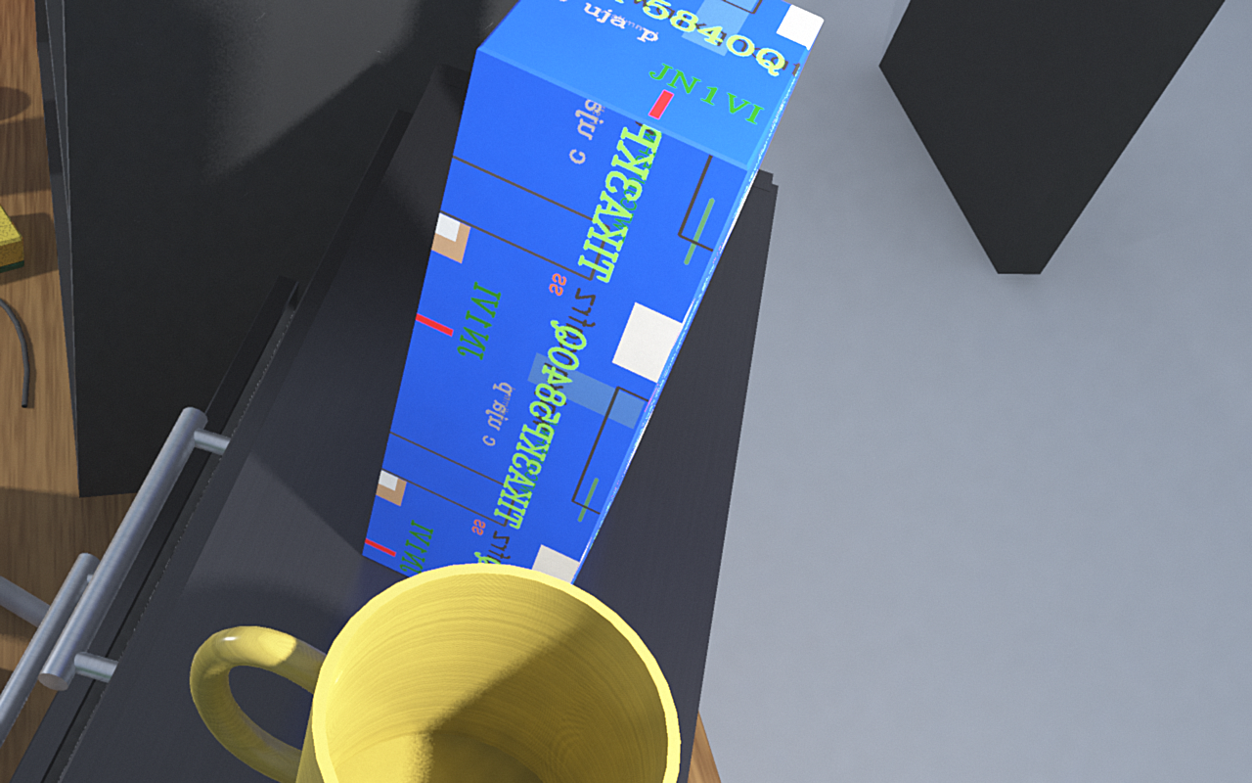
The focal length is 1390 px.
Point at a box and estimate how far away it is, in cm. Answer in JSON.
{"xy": [572, 266], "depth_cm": 35.5}
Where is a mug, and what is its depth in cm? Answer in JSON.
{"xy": [458, 688], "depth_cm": 41.1}
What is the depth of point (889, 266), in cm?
252.2
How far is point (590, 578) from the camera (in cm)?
49.0
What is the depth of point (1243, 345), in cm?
265.7
